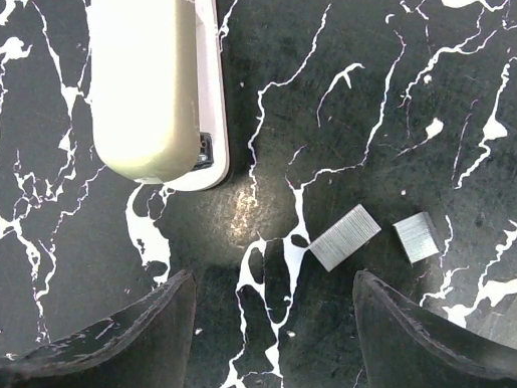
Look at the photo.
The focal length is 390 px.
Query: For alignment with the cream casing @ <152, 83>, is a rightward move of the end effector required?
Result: no
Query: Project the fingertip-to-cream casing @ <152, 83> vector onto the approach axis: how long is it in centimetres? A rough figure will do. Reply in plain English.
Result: Ignoring sideways offset, the cream casing @ <152, 83> is ahead of the fingertips along the tool axis by 2 cm.
